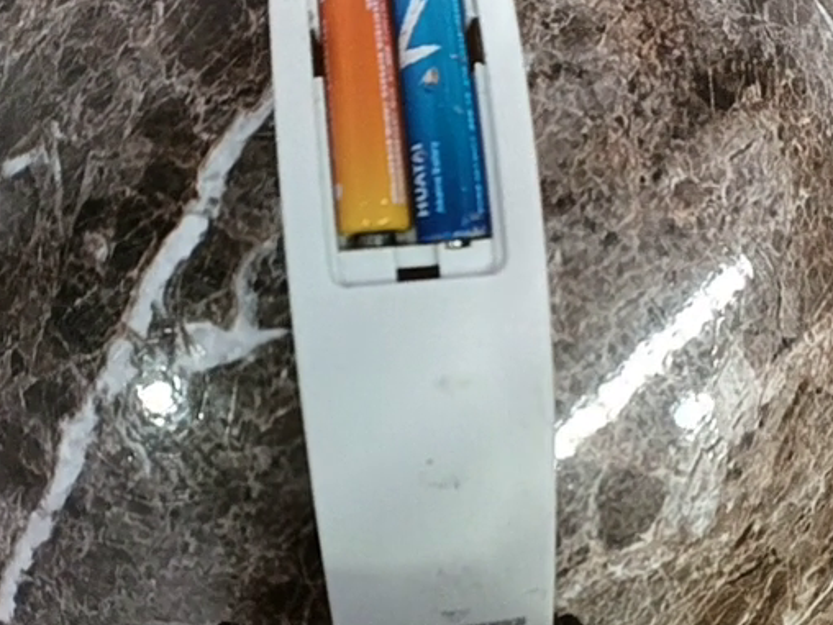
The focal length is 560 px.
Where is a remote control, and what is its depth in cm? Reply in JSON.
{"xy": [423, 448], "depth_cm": 7.5}
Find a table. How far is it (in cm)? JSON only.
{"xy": [727, 169], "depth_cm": 9.2}
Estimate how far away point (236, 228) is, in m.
0.09
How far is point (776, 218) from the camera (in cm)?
9.3
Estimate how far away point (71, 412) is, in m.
0.10
